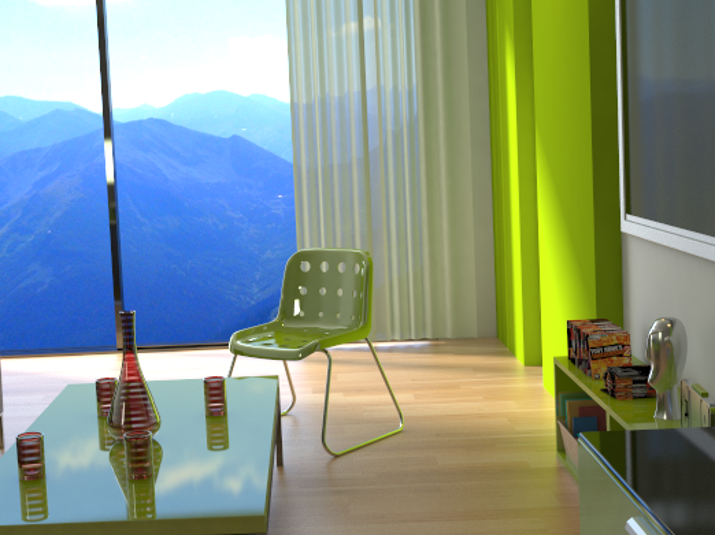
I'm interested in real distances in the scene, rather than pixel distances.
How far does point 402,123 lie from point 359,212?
565 millimetres

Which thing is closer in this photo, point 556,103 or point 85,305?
point 556,103

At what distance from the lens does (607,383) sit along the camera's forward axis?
13.1 ft

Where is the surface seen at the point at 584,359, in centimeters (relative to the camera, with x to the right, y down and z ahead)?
(78, 32, 430)

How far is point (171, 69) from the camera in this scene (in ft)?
42.8

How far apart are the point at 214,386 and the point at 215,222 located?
9404mm

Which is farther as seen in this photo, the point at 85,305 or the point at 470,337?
the point at 85,305

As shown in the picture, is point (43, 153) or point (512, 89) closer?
point (512, 89)

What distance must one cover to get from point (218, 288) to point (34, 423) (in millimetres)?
9405

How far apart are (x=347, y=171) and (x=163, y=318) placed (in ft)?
22.3

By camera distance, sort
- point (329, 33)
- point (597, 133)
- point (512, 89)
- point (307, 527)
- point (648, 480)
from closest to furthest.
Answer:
point (648, 480) → point (307, 527) → point (597, 133) → point (512, 89) → point (329, 33)

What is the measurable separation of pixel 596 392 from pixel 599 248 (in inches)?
32.5

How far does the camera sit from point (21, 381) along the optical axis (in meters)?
6.43

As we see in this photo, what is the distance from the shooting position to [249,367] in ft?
21.6

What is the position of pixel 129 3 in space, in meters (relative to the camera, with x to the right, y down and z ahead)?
(-2.46, -2.86, 12.91)

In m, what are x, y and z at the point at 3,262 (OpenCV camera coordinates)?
(-3.82, -0.06, 12.88)

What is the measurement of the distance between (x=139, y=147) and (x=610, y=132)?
9142 mm

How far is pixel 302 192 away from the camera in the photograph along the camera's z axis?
700 cm

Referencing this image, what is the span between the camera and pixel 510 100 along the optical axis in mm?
6362

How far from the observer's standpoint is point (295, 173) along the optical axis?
696 cm

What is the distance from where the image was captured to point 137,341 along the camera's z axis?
13.3 metres

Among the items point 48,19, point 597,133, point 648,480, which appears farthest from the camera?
point 48,19

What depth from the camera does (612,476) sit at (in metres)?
2.42
